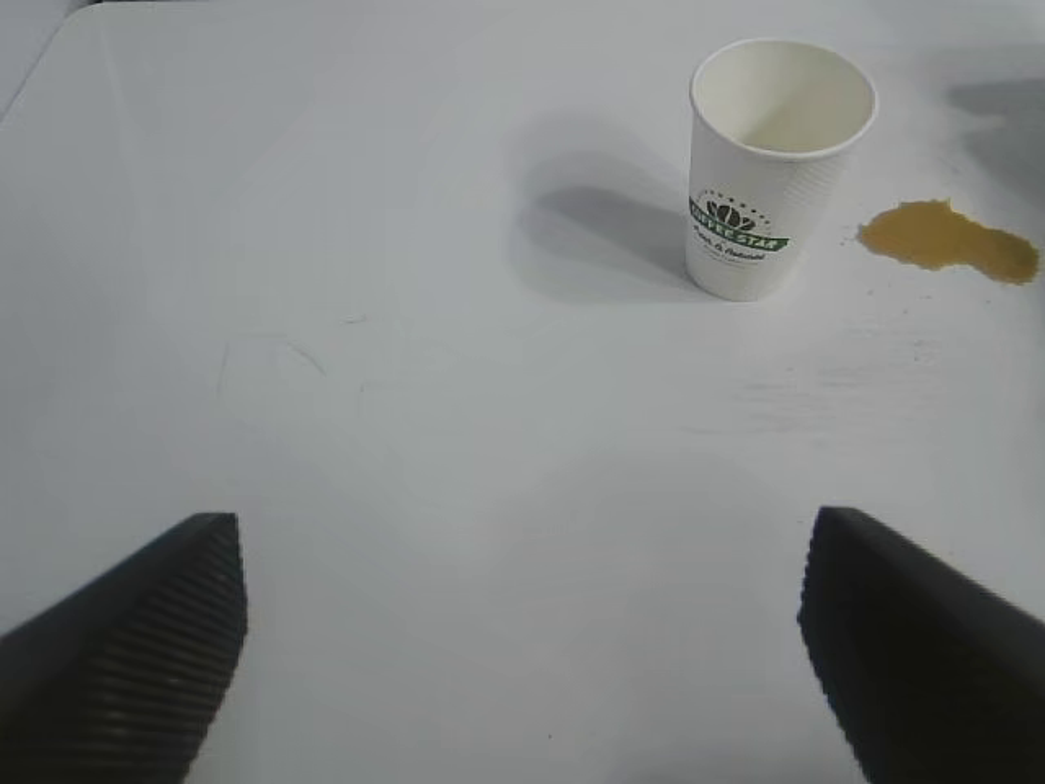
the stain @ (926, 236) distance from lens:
50.7cm
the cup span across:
6.9cm
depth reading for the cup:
45.1cm
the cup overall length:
12.7cm
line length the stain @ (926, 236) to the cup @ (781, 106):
13.1cm
